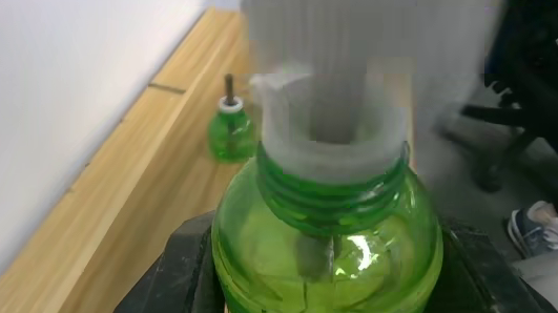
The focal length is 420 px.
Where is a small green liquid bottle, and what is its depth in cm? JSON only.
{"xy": [328, 269], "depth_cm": 6.5}
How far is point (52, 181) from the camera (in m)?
0.345
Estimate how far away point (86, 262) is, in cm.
29.9
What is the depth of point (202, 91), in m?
0.458
